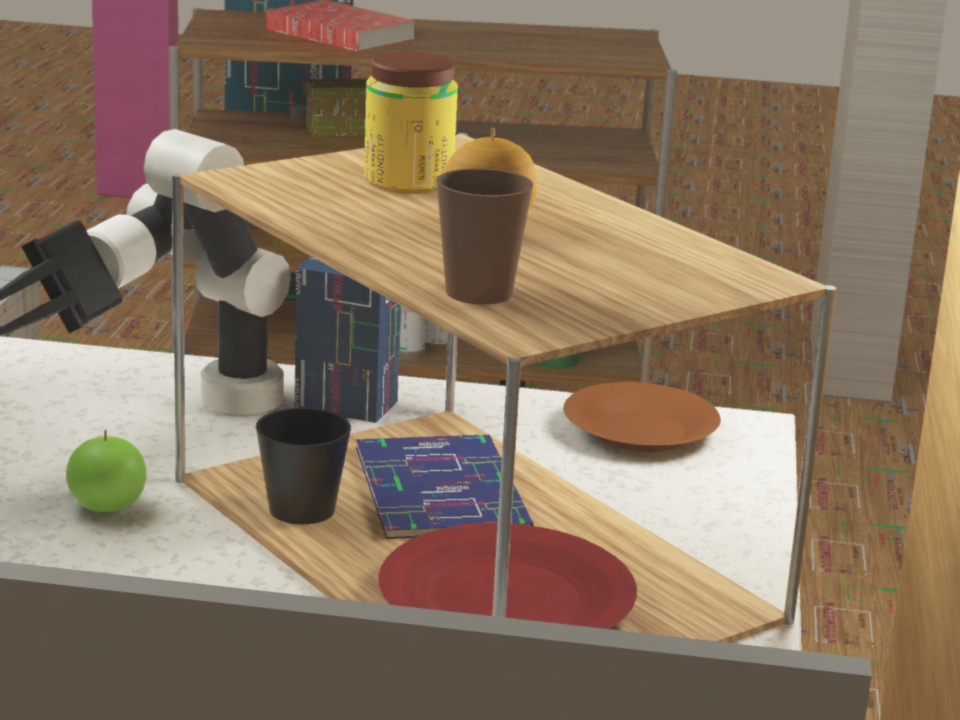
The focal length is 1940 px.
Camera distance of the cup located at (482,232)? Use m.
1.39 m.
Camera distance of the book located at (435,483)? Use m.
1.78 m.
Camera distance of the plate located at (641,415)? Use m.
1.98 m.
